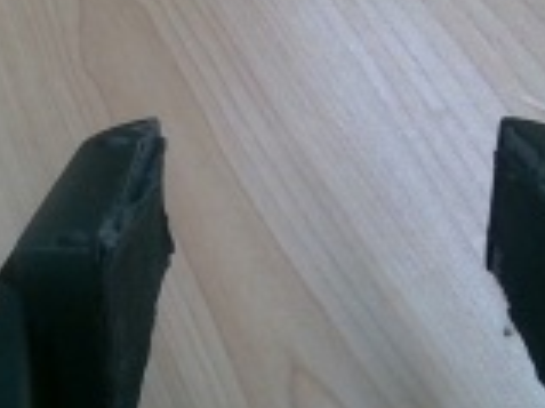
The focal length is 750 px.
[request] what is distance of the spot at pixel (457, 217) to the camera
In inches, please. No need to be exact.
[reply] That's 7 in.
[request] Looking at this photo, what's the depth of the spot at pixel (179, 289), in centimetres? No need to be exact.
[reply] That's 18 cm.
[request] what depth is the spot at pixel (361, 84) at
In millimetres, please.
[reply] About 187 mm from the camera.
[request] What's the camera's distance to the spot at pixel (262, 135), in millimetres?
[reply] I'd say 186 mm.
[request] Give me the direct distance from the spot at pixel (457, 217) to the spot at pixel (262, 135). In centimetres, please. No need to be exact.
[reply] About 5 cm apart.
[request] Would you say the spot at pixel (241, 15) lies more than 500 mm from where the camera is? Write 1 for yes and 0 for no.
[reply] 0
